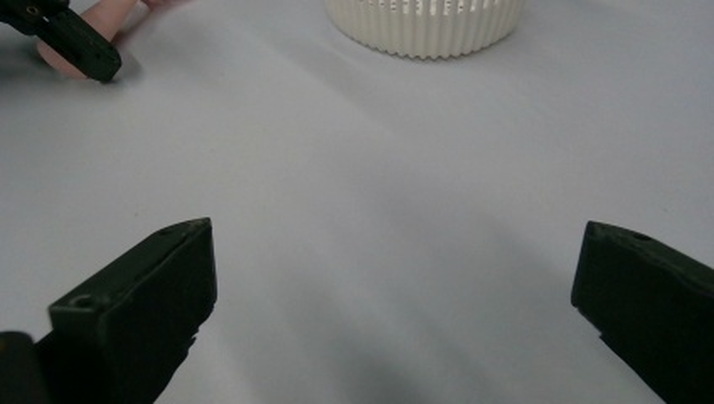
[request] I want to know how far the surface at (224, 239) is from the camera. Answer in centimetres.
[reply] 17.3 centimetres.
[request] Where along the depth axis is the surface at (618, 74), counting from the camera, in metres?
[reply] Estimated at 0.214 metres.
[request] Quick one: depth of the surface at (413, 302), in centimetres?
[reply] Depth: 14.7 centimetres.
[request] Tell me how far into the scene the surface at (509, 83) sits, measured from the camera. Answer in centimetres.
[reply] Maybe 21.8 centimetres.
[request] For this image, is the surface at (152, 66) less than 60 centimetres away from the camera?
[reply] yes
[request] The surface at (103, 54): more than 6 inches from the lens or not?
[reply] yes
